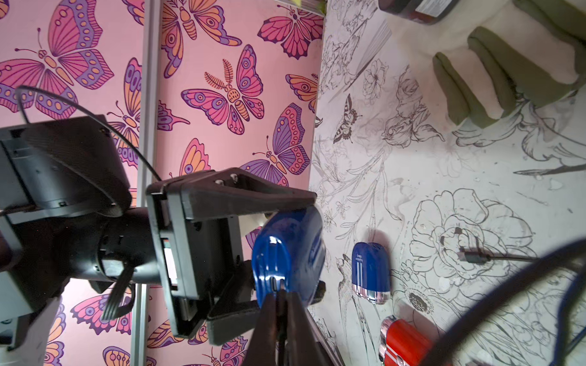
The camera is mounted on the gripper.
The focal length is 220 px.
Work out how far the spot at pixel column 181, row 309 is from the camera's viewpoint. I need it in inches.
5.8
Is the spot at pixel column 355, row 281 or the spot at pixel column 185, row 293 the nearer one?
spot at pixel column 185, row 293
Along the viewing direction, how far away is the spot at pixel column 115, row 349? I need it in inches.
21.0
Based on this photo, what's the distance between the spot at pixel column 181, row 309 and the spot at pixel column 185, row 293? I need it in inches.
0.8
How far is the spot at pixel column 191, row 274 from where the picture was taken? I need it in inches.
5.2
Find the depth of the spot at pixel column 80, row 235. I need it in inches.
6.2
